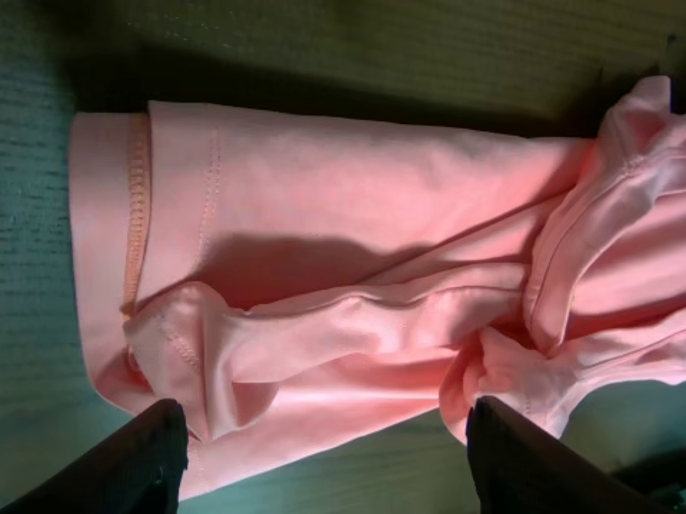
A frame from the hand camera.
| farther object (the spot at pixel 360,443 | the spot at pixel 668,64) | the spot at pixel 360,443 |
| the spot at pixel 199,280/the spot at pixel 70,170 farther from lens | the spot at pixel 199,280 |
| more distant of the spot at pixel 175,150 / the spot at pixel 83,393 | the spot at pixel 83,393 |
